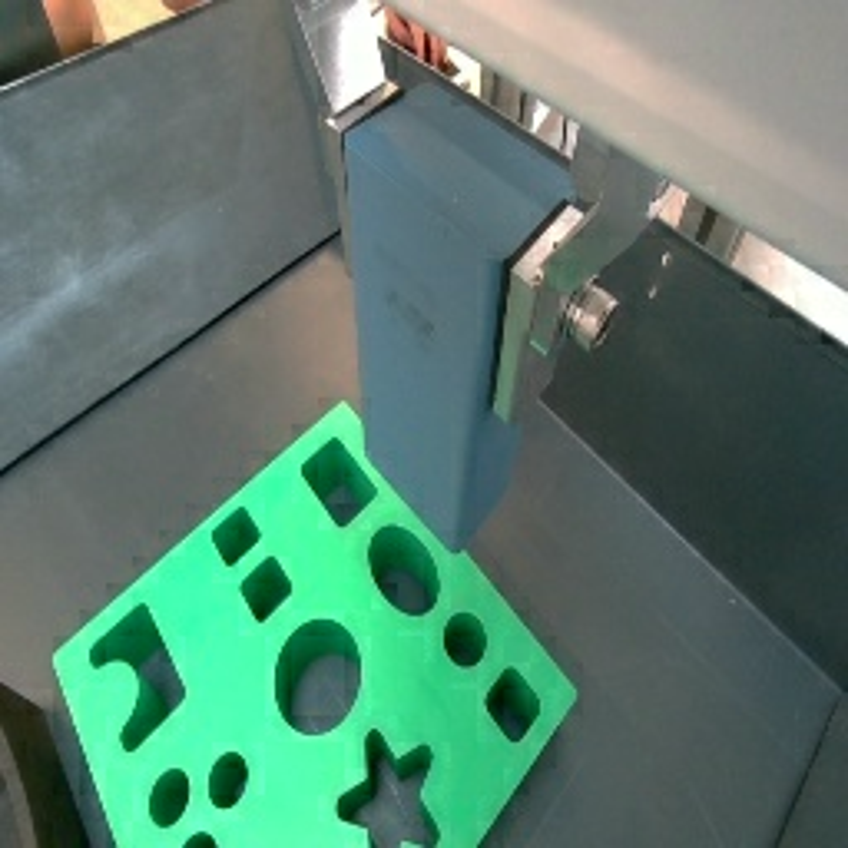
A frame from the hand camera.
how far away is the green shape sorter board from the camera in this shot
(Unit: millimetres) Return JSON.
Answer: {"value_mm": 310}
